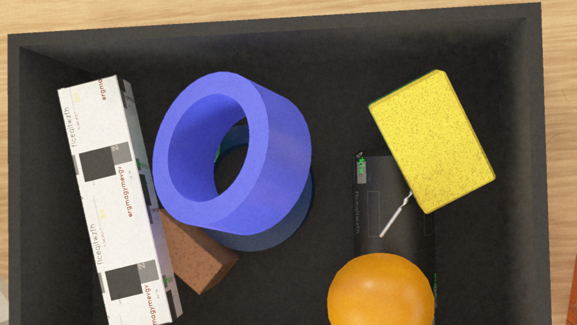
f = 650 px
**Question:** Quick check: how far is the box seen at (196, 254) from pixel (380, 82)?
(A) 0.378 m
(B) 0.119 m
(C) 0.212 m
(D) 0.675 m
**Answer:** C

**Question:** Quick check: how far is pixel (431, 276) from the sponge seen at (432, 140)?
(A) 0.207 m
(B) 0.113 m
(C) 0.380 m
**Answer:** B

**Question:** Quick check: how far is pixel (4, 149) from pixel (243, 146)?
(A) 0.108 m
(B) 0.232 m
(C) 0.050 m
(D) 0.498 m
**Answer:** B

**Question:** Quick check: how far is pixel (250, 51) from pixel (286, 253)?
(A) 0.177 m
(B) 0.126 m
**Answer:** A

**Question:** From where this photo was taken, how far away is the sponge seen at (432, 140)?
(A) 0.218 m
(B) 0.106 m
(C) 0.449 m
(D) 0.051 m
**Answer:** C

